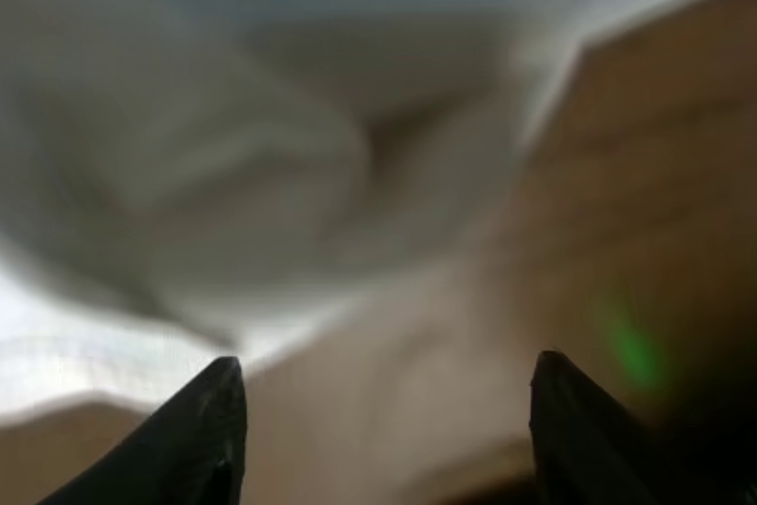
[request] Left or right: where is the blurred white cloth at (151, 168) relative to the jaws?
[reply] Left
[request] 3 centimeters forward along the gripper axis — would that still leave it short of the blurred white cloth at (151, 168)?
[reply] No
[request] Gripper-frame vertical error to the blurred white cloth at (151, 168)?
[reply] 3.2 centimeters up
